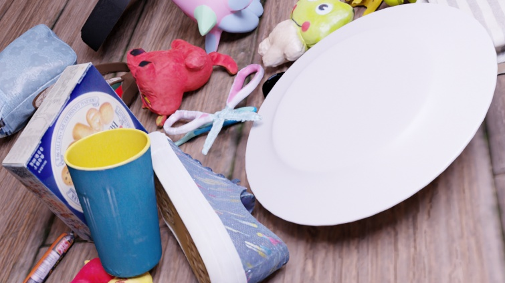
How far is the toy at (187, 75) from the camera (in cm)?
77.0
